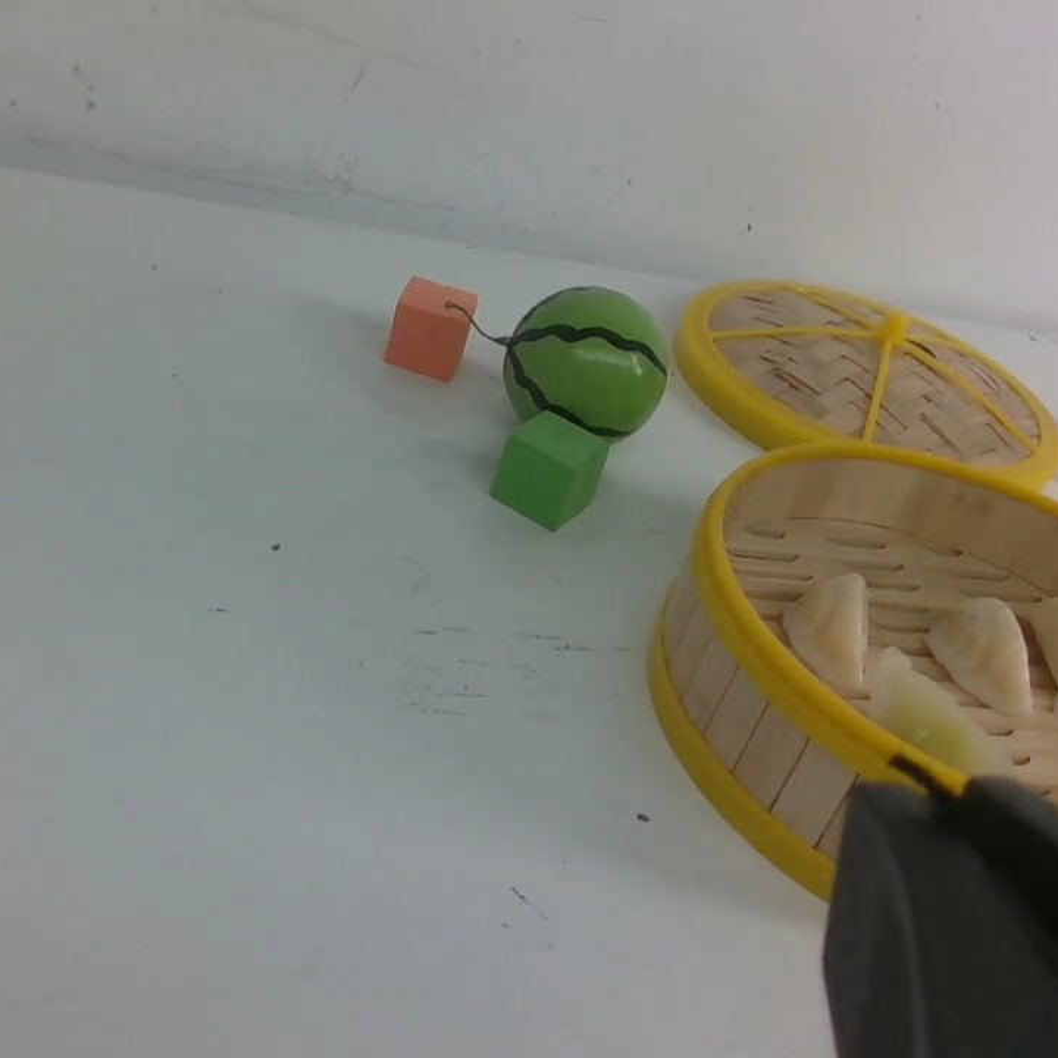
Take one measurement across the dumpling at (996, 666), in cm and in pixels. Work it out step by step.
True span ≈ 4.7 cm
Edges: (957, 611), (1029, 714)
Span in the image = √((1029 - 957)² + (714 - 611)²) = 126 px
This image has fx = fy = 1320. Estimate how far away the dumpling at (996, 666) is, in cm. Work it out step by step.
Distance from the camera = focal length × true span / span in the image = 1320 × 4.7 / 126 = 49.2 cm
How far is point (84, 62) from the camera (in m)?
0.755
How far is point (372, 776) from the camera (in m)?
0.443
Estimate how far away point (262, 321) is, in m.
0.687
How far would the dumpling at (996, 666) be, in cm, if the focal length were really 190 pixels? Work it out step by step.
Distance from the camera = focal length × true span / span in the image = 190 × 4.7 / 126 = 7.1 cm
